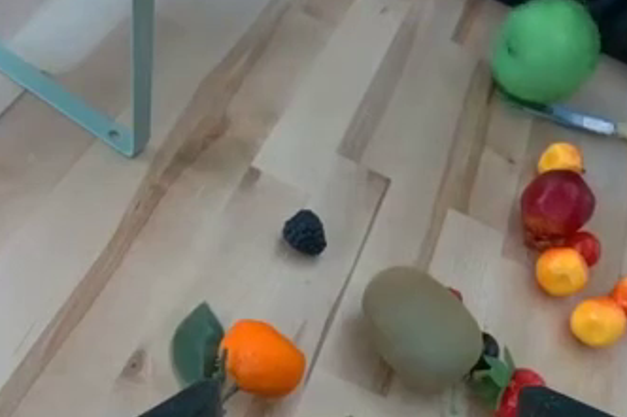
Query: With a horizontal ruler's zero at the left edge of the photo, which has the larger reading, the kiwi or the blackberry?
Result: The kiwi
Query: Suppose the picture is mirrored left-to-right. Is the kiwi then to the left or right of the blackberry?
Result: Left
